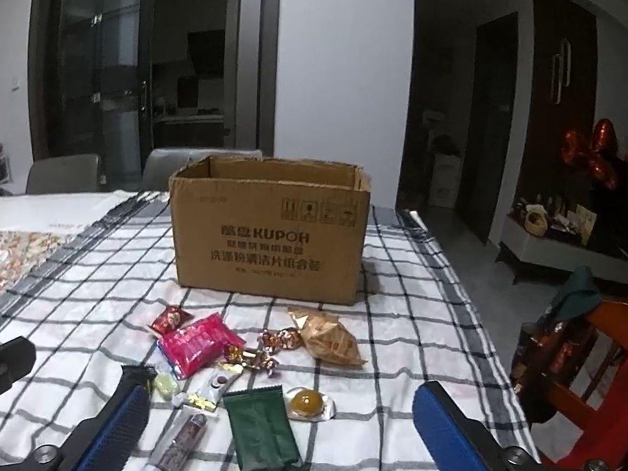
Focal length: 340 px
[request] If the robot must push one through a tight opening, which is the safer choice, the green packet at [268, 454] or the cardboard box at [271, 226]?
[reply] The green packet.
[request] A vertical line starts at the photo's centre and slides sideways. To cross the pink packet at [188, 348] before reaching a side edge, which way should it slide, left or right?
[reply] Left.
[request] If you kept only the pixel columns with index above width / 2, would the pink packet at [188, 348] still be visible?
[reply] No.
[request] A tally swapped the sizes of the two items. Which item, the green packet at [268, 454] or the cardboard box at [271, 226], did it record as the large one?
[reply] The green packet.
